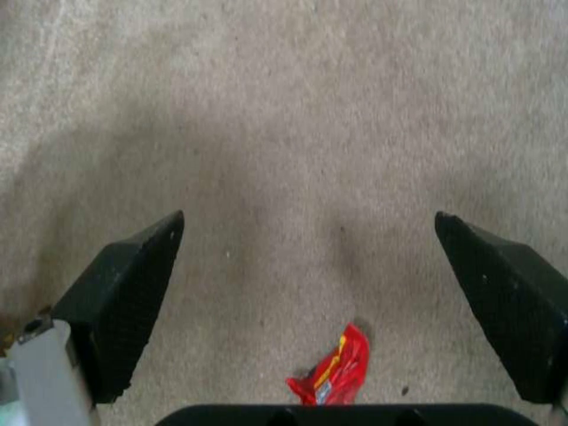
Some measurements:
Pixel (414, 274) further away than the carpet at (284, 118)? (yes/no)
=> no
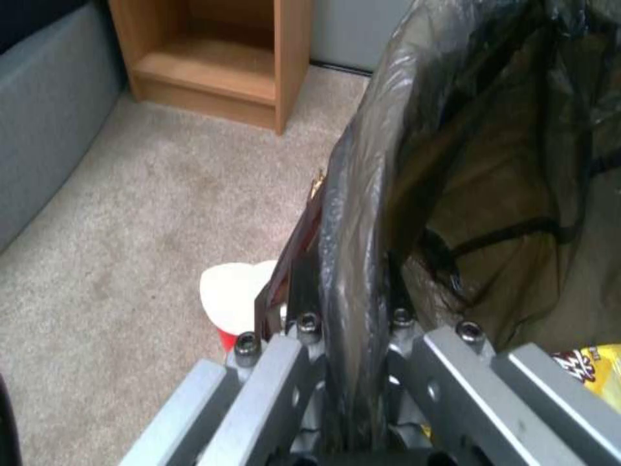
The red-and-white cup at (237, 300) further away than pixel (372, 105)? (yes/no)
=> yes
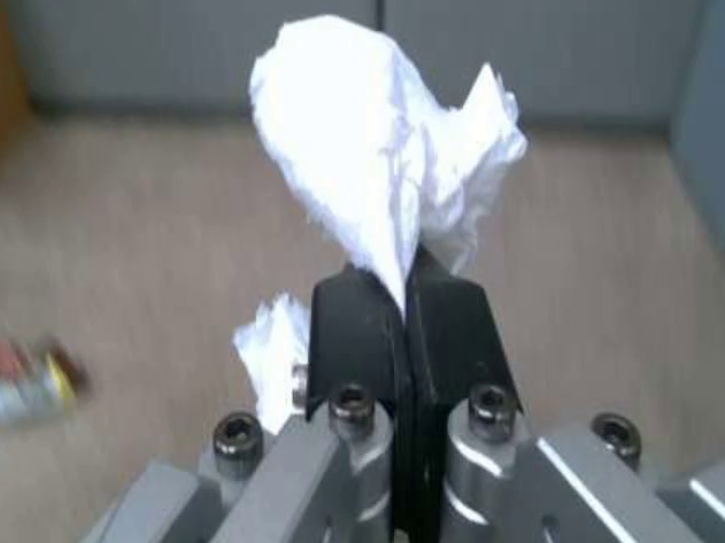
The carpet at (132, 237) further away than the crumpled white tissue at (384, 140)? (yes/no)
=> yes
